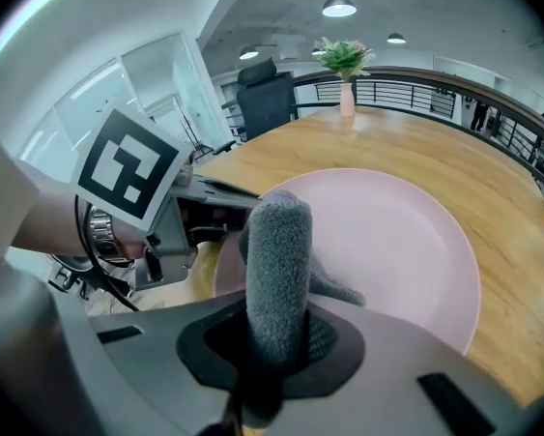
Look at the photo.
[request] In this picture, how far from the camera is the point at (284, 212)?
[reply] 70 millimetres, roughly.
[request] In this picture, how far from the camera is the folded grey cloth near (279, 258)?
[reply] 65 millimetres, roughly.
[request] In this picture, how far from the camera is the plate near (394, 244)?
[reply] 125 millimetres, roughly.
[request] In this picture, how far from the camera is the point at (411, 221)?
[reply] 126 millimetres, roughly.
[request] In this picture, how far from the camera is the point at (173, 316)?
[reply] 53 millimetres, roughly.
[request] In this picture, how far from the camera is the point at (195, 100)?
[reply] 2189 millimetres, roughly.
